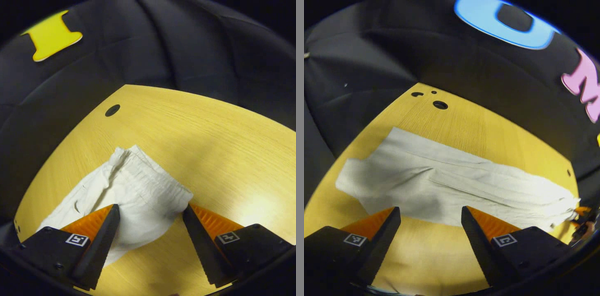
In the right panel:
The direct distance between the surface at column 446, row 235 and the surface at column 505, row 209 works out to 5.6 inches.
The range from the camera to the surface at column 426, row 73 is 17.6 inches.
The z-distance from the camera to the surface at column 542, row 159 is 19.7 inches.
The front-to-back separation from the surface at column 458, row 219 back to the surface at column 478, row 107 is 12.9 inches.
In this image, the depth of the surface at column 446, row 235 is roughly 7.1 inches.
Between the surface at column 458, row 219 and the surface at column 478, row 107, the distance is 19.0 inches.
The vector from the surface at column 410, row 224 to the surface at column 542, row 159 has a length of 23.3 inches.
